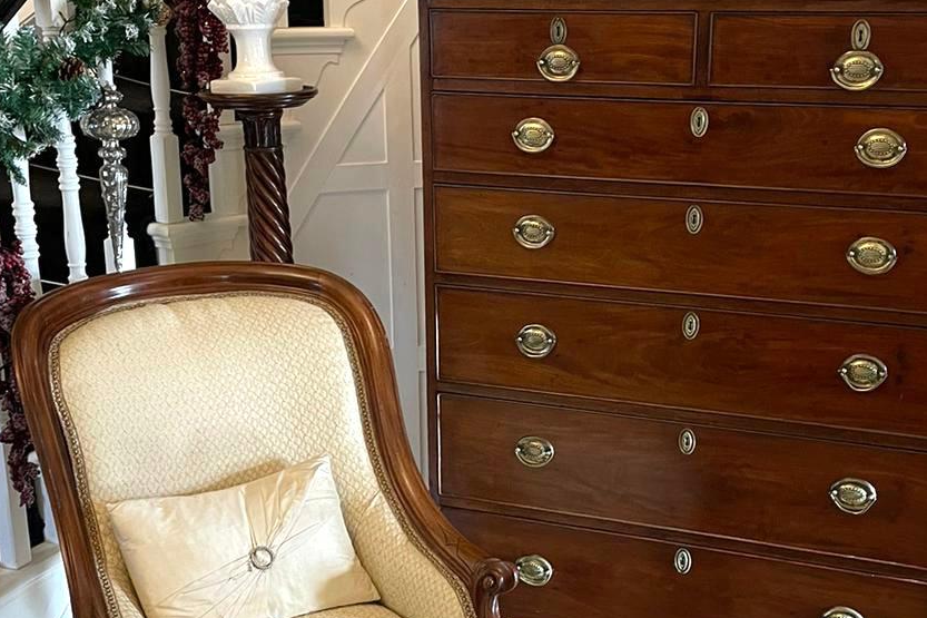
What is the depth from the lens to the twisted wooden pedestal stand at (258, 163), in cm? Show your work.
Edge pixels: (296, 85), (272, 264)
Physical span parallel to the image plane: about 35.7 cm
Span in pixels = sqrt((296 - 272)^2 + (264 - 85)^2) = 181 px
Focal length: about 1270 px
Distance = focal length * physical span / span in pixels = 1270 * 35.7 / 181 = 250.5 cm
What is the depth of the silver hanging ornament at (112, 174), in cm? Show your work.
Edge pixels: (97, 101), (129, 265)
Physical span parallel to the image plane: about 32.7 cm
Span in pixels = sqrt((129 - 97)^2 + (265 - 101)^2) = 167 px
Distance = focal length * physical span / span in pixels = 1270 * 32.7 / 167 = 248.7 cm
